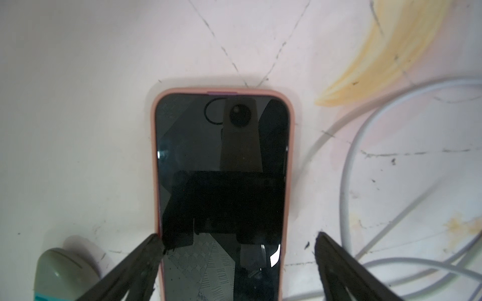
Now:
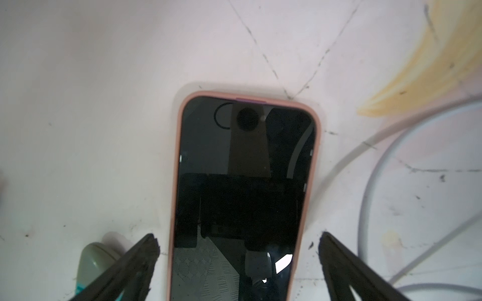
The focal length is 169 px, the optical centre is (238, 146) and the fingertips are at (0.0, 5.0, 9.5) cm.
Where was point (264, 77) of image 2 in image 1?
[224, 70]
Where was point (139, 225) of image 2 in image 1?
[103, 226]
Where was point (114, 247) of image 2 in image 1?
[77, 251]
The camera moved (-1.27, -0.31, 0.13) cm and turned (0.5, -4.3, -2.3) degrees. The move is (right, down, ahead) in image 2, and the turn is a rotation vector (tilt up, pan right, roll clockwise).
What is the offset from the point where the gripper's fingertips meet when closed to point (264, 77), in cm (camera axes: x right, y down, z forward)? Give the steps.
In image 1: (224, 70)
Lens distortion: small
Corrected for the turn = (224, 70) rotated by (-0.5, 4.3, 2.3) degrees = (240, 72)
Shift in x = 240 − 264 = -24 px
Pixels from centre = 240 − 238 = 2 px
Depth = (focal length × move right − pixels from centre × move ahead) ÷ shift = (169 × (-1.27) − 2 × 0.13) ÷ (-24) = (-214.63 − 0.26) ÷ (-24) = -214.89 ÷ (-24) = 9.0 cm
Right of the camera ≈ 1.4 cm
Down from the camera ≈ -3.4 cm
Offset = (right, down, depth) − fingertips = (1.4, -3.4, 9.0) − (0.0, 5.0, 9.5) = (1.4, -8.4, -0.5) cm
Between the fingers? no
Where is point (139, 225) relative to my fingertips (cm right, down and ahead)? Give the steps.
In image 1: (103, 226)
Lens distortion: small
Corrected for the turn = (103, 226) rotated by (-0.5, 4.3, 2.3) degrees = (119, 218)
Shift in x = 119 − 139 = -20 px
Pixels from centre = 119 − 238 = -119 px
Depth = (focal length × move right − pixels from centre × move ahead) ÷ shift = (169 × (-1.27) − (-119) × 0.13) ÷ (-20) = (-214.63 − (-15.47)) ÷ (-20) = -199.16 ÷ (-20) = 10.0 cm
Right of the camera ≈ -5.8 cm
Down from the camera ≈ 4.4 cm
Offset = (right, down, depth) − fingertips = (-5.8, 4.4, 10.0) − (0.0, 5.0, 9.5) = (-5.8, -0.6, 0.5) cm
Between the fingers? no
